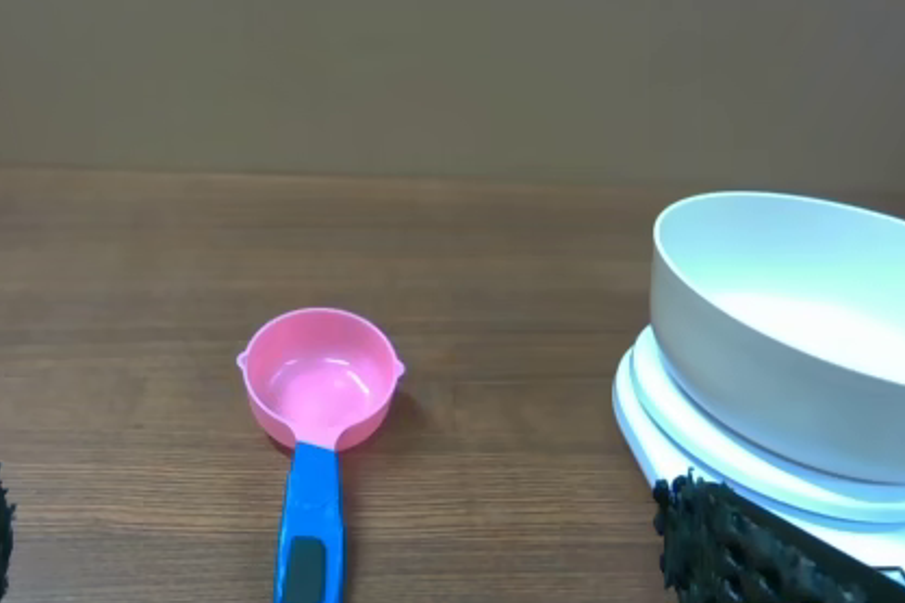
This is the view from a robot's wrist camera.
If you had to point to where the white bowl @ (x=851, y=328) isn't, would you point right or left of centre?
Answer:
left
In photo terms, if a rope tied to the white bowl @ (x=851, y=328) is pulled rightwards, does the white bowl @ (x=851, y=328) move toward the centre or away from the centre?
Answer:
away from the centre
Suppose you stand behind the camera facing the same way. Which shoulder, left or right, is the blue handle closer to?
Answer:
left
